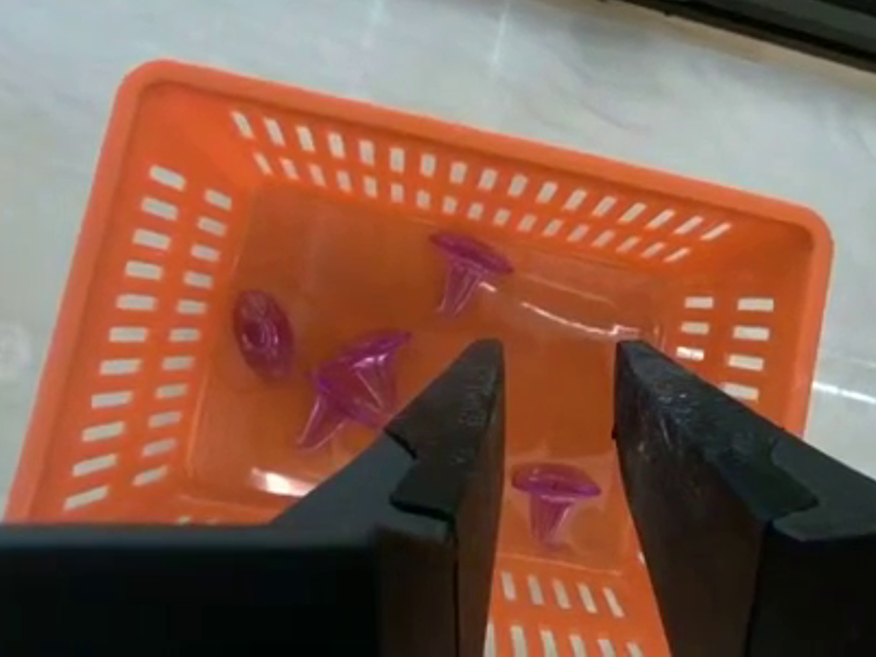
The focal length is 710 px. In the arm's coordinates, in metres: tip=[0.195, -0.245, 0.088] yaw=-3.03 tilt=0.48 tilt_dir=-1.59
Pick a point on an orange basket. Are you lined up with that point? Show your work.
Orange basket: at (162, 245)
Going straight down, the gripper lands at: (524, 365)
Error right in the picture ≈ -0.085 m
Error up in the picture ≈ 0.028 m
Picture right, in the arm's axes = (cos(yaw), sin(yaw)) = (cos(-3.03), sin(-3.03)) = (-0.994, -0.111)
Picture up, in the arm's axes = (-sin(yaw), cos(yaw)) = (0.111, -0.994)
Move = error right * picture right + error up * picture up = -0.085 * (-0.994, -0.111) + 0.028 * (0.111, -0.994) = (0.088, -0.018) m
Target = tip + move = (0.195, -0.245) + (0.088, -0.018) = (0.283, -0.263) m
Distance to move = sqrt(0.088^2 + (-0.018)^2) = 0.090 m
Lined up (within 0.02 m)? 0.090 >= 0.02, so no
